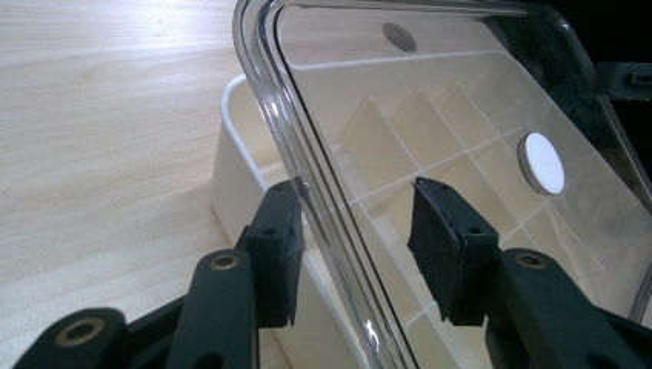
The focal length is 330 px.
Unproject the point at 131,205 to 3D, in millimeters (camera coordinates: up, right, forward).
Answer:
(-11, -103, 175)

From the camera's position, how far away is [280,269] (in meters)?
0.074

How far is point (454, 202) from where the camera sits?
0.087 metres

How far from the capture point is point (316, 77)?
0.587 ft

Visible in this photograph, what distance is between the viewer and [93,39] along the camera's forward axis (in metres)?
0.213

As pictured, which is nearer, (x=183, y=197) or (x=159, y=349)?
(x=159, y=349)

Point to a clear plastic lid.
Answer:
(462, 139)

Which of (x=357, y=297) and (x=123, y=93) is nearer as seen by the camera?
(x=357, y=297)

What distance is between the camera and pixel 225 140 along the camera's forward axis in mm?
141

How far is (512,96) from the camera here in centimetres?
29.3

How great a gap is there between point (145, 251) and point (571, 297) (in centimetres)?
17.3

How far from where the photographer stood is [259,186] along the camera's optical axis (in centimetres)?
12.3

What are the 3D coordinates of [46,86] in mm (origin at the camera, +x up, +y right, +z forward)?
(55, -157, 186)

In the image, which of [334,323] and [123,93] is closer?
[334,323]

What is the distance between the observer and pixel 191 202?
18.9cm

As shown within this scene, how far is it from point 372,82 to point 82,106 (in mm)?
173

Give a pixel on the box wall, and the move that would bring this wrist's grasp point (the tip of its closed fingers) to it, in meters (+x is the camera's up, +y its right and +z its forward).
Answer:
[231, 162], offset (0.012, -0.051, 0.033)

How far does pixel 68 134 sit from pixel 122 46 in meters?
0.077

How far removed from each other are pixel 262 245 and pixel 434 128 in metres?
0.216
